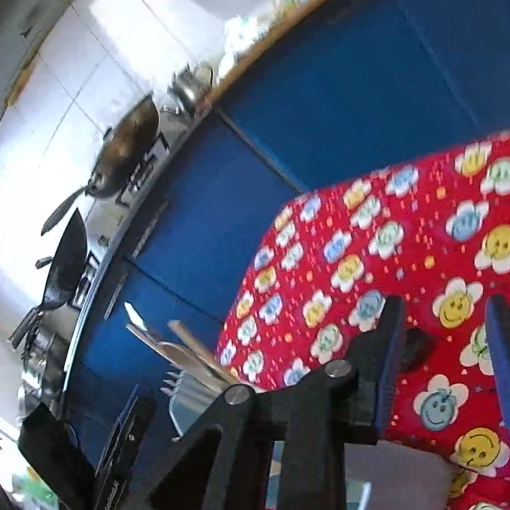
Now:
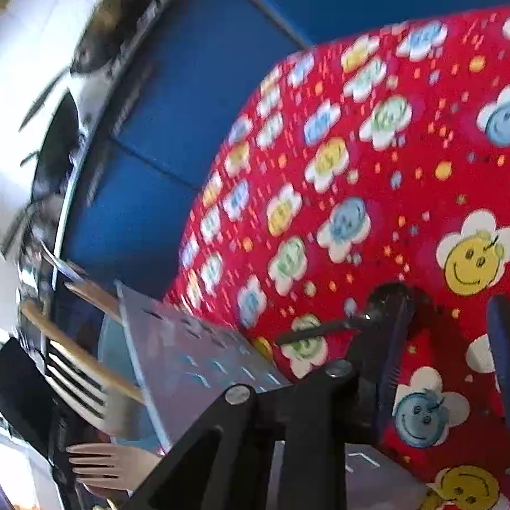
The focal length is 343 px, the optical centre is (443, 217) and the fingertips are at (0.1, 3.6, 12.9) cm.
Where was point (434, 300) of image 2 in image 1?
[435, 335]
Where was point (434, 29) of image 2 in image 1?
[409, 172]
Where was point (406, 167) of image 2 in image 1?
[406, 265]
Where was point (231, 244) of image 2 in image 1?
[272, 341]
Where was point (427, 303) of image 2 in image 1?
[431, 338]
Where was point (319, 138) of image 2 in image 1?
[338, 256]
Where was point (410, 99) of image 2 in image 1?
[400, 222]
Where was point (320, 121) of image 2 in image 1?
[336, 245]
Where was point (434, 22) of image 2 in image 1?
[408, 165]
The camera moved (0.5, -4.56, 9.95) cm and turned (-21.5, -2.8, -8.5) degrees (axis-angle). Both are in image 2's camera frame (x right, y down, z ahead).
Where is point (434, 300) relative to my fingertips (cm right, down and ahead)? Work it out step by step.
In image 1: (435, 335)
Lens distortion: small
With the camera's turn undone = (435, 335) rotated by (21.5, 2.8, 8.5) degrees = (445, 201)
Parallax in y = 201 - 300 = -99 px
Pixels from centre = 201 - 217 = -16 px
Depth = (focal length · move down - pixels from centre · move ahead) / parallax = (343 · (-4.56) - (-16) · 9.95) / (-99) = (-1564.08 - (-159.2)) / (-99) = -1404.88 / (-99) = 14.2 cm
Right of the camera = (x - centre x) · depth / focal length = (434 - 443) · 14.2 / 343 = -0.4 cm
Down from the camera = (y - centre y) · depth / focal length = (300 - 217) · 14.2 / 343 = 3.4 cm
Offset = (right, down, depth) - fingertips = (-0.4, 3.4, 14.2) - (0.1, 3.6, 12.9) = (-0.5, -0.2, 1.3) cm
Would the fingertips close on that exact spot? maybe
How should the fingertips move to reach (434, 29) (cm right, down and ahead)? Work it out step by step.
In image 1: (409, 172)
Lens distortion: too large to triangulate
Estimated depth ≈ 23.0 cm
Right of the camera ≈ -0.7 cm
Down from the camera ≈ -14.1 cm
Offset = (right, down, depth) - fingertips = (-0.7, -14.1, 23.0) - (0.1, 3.6, 12.9) = (-0.8, -17.7, 10.1) cm
Would the fingertips close on that exact spot? no
